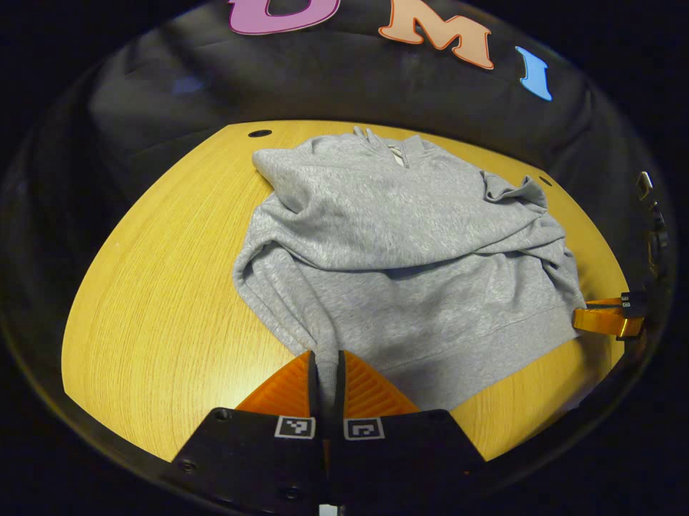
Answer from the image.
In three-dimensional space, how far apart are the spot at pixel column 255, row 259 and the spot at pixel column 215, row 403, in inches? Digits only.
5.2
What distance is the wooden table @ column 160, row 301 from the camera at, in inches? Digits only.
6.0
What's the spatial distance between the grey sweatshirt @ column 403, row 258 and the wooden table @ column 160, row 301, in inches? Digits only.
8.4
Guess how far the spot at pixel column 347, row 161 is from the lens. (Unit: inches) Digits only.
11.4
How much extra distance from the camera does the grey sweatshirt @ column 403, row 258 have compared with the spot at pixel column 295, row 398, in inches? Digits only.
3.6
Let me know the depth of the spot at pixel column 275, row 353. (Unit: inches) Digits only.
5.5
